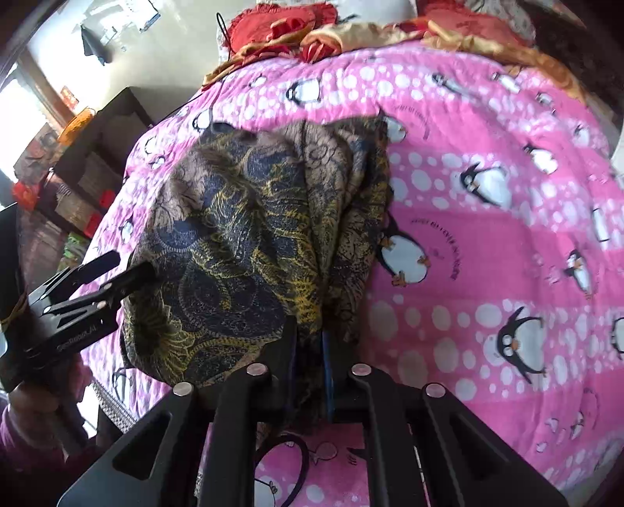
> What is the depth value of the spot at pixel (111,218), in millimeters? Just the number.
315
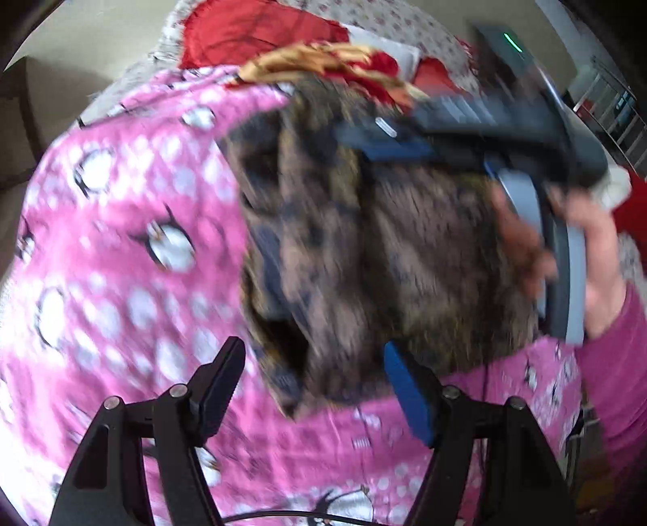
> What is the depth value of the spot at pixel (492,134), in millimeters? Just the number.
82
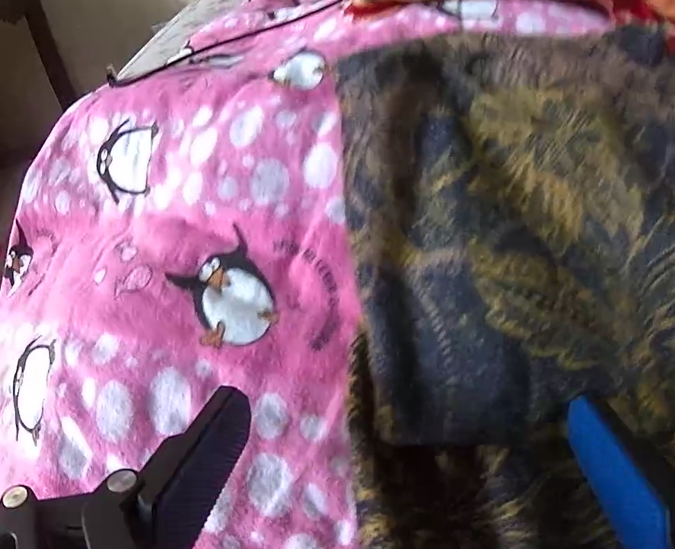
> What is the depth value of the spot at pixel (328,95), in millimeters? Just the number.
202
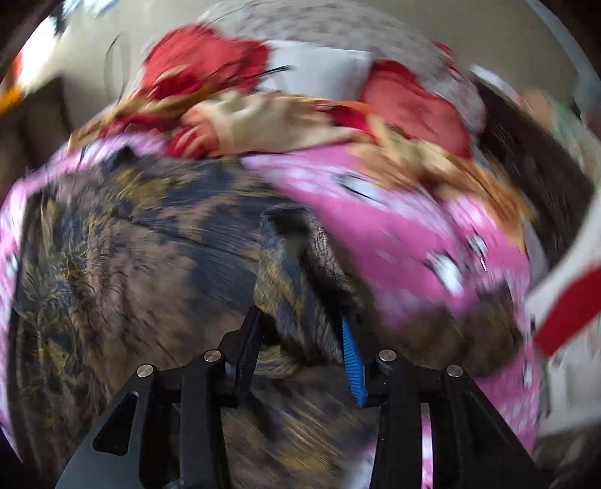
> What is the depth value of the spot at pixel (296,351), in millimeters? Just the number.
112
